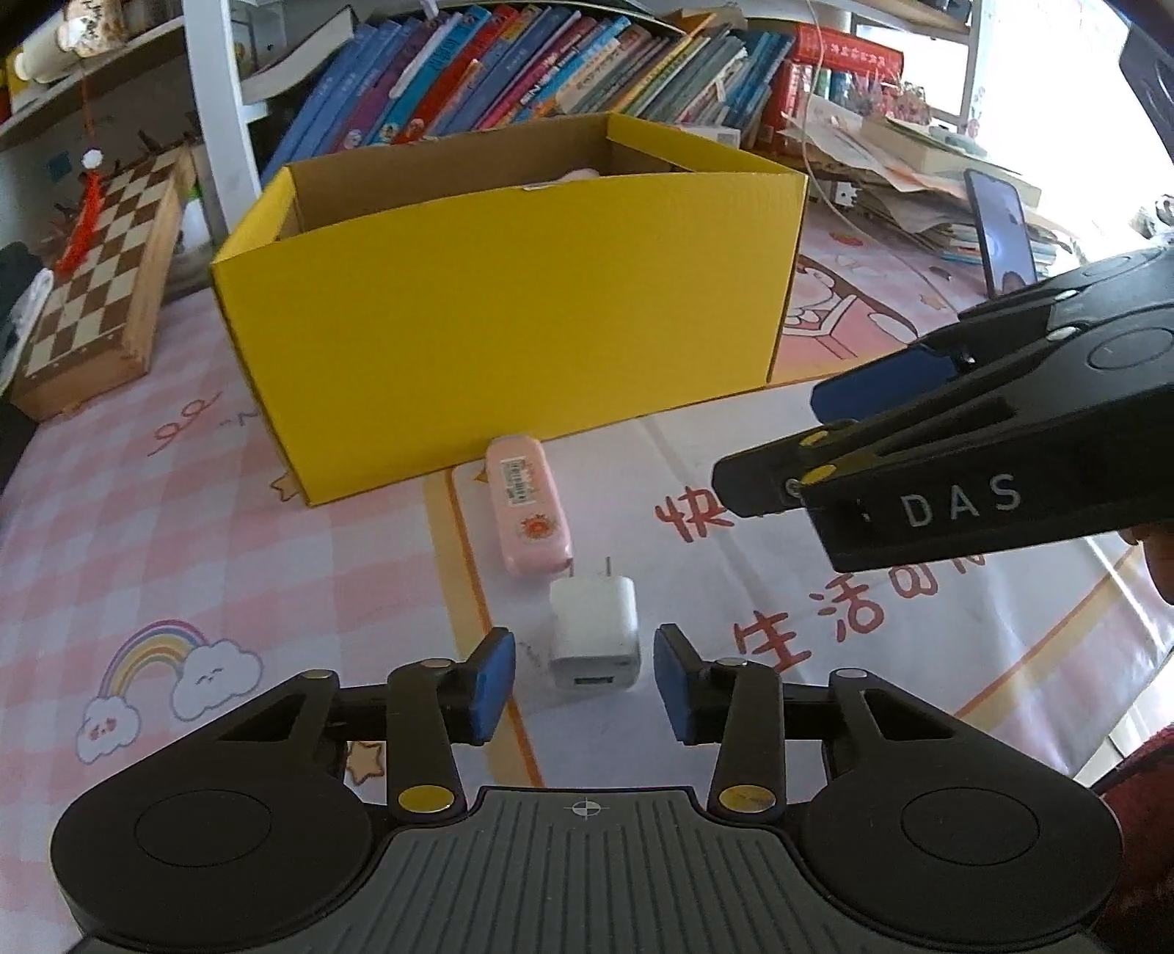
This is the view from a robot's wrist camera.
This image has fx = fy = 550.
1. which one's actually smaller, the yellow box at x=505, y=323 or the white charger? Answer in JSON.
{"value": "white charger"}
2. To get to the yellow box at x=505, y=323, what vertical direction in the photo does the pink patterned table cover at x=220, y=529 need to move in? Answer in JSON.
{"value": "up"}
3. The pink patterned table cover at x=220, y=529 stays put; if you carried the pink case at x=527, y=506 there, would you move it right or left across the image? Answer in JSON.
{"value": "left"}
4. Which direction, right or left, gets the yellow box at x=505, y=323 over to the pink patterned table cover at x=220, y=529? Answer in JSON.
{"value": "left"}
5. Which side of the image would the white charger move toward on its way to the pink patterned table cover at x=220, y=529, the left or the right? Answer in JSON.
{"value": "left"}
6. In the image, is the pink case at x=527, y=506 up or down from the yellow box at x=505, y=323? Answer in JSON.
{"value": "down"}
